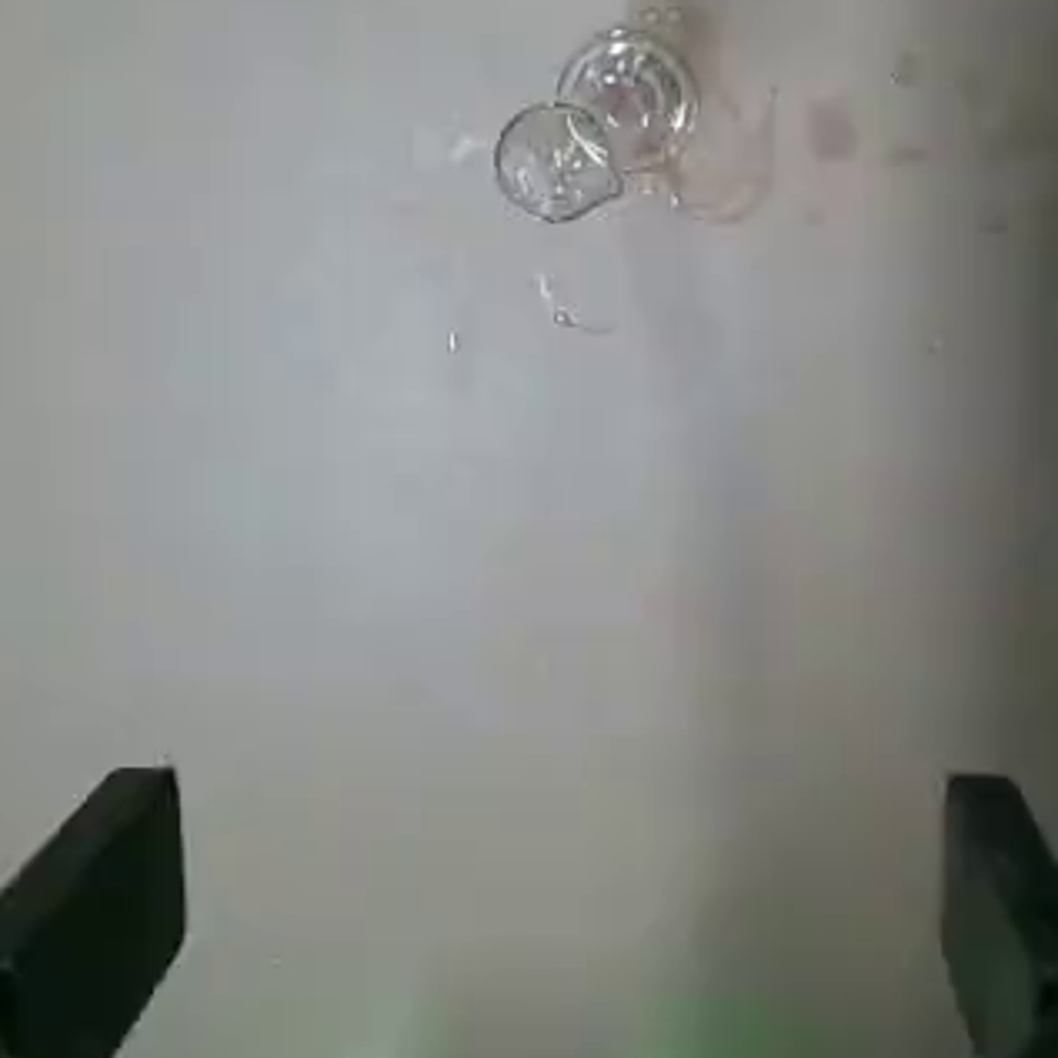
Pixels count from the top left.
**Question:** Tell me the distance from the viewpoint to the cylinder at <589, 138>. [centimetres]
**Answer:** It's about 55.6 centimetres away.

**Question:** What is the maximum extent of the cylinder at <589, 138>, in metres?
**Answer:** Somewhere around 0.094 metres.

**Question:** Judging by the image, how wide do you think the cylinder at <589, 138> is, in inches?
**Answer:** I'd put it at 2.2 inches.

